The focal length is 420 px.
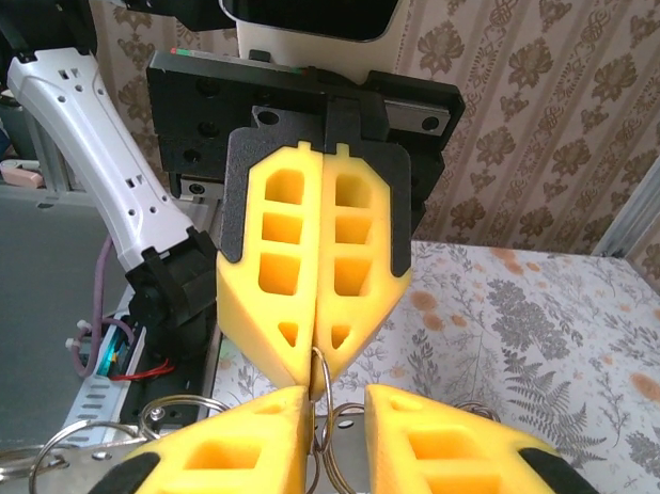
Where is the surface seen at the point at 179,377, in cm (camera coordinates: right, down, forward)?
(-15.9, 13.8, 44.2)

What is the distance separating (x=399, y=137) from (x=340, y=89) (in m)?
0.034

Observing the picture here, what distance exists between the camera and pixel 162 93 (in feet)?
0.399

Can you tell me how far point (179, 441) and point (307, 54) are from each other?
116 mm

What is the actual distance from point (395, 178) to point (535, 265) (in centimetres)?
68.4

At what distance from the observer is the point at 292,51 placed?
0.435 ft

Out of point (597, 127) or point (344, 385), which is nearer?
point (344, 385)

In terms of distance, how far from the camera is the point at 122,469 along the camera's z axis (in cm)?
6.1

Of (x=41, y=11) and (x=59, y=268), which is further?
(x=59, y=268)

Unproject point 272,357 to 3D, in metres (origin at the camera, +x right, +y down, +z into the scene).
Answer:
(-0.014, 0.027, 0.102)

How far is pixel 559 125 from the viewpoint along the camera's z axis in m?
0.675

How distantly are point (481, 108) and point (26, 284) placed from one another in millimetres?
683

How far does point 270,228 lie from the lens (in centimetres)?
11.0

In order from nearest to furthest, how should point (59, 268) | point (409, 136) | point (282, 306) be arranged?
point (282, 306) < point (409, 136) < point (59, 268)

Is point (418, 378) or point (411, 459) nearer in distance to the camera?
point (411, 459)

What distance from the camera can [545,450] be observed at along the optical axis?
62 mm

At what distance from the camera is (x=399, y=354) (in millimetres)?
517

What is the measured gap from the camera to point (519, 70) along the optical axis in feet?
2.023

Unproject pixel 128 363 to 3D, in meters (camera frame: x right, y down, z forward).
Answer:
(-0.220, 0.127, 0.455)

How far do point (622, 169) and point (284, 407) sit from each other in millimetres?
858

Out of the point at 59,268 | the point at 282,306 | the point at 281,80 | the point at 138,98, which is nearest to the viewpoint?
the point at 282,306

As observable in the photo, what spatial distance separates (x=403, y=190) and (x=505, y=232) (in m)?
0.764

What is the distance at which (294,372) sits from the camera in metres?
0.098
